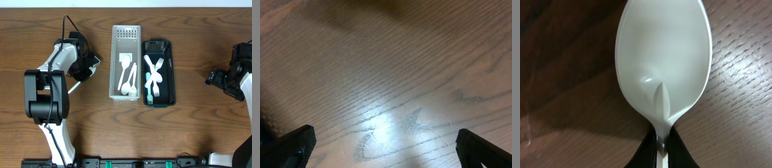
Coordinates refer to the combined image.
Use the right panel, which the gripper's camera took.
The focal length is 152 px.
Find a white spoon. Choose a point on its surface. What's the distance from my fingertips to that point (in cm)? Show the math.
Where the fingertips would meet: at (658, 137), depth: about 9.5 cm
White spoon: at (663, 60), depth: about 7.0 cm
Forward = object depth - fingertip depth = 7.0 - 9.5 = -2.5 cm
Right of the fingertips: about 0.2 cm
Down from the fingertips: about -4.4 cm
Total distance = sqrt(forward^2 + right^2 + down^2) = sqrt((-2.5)^2 + 0.2^2 + (-4.4)^2) = 5.1 cm
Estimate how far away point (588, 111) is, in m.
0.08
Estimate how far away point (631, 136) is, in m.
0.10
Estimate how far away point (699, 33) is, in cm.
6.4
